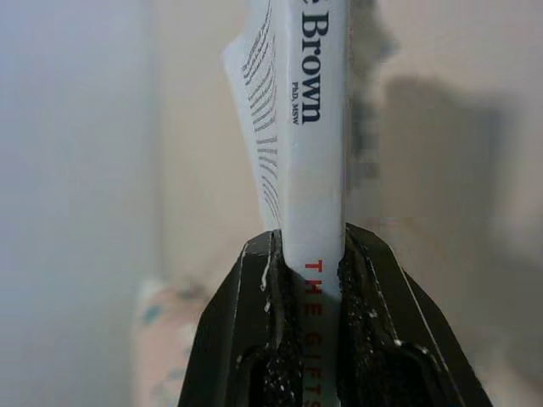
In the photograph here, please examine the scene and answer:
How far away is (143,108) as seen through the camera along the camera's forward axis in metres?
0.784

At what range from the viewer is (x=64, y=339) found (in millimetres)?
783

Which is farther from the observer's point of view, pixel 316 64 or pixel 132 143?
pixel 132 143

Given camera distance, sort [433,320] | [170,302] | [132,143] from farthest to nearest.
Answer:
1. [132,143]
2. [170,302]
3. [433,320]

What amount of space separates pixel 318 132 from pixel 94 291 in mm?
863

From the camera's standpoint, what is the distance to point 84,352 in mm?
806

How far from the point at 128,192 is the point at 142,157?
3.47 inches

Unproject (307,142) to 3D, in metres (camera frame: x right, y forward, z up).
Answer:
(0.007, 0.067, 0.012)

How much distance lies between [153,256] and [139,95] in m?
0.378

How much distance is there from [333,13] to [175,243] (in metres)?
0.770

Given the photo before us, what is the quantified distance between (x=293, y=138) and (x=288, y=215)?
1.5cm

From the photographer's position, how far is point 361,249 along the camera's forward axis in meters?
0.077

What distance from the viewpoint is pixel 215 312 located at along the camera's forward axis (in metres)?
0.065

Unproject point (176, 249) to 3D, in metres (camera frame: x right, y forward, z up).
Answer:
(-0.219, 0.784, -0.100)

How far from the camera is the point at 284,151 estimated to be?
0.069 m

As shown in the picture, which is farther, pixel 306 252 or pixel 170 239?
pixel 170 239

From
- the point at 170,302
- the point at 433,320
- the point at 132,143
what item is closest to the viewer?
the point at 433,320

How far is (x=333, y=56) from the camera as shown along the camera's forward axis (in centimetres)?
6.4

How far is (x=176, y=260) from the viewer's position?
80.1 cm

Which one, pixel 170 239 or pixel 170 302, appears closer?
pixel 170 302

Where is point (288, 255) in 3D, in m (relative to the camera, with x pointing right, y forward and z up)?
(0.003, 0.072, -0.010)

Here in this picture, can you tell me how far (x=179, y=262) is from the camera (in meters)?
0.771
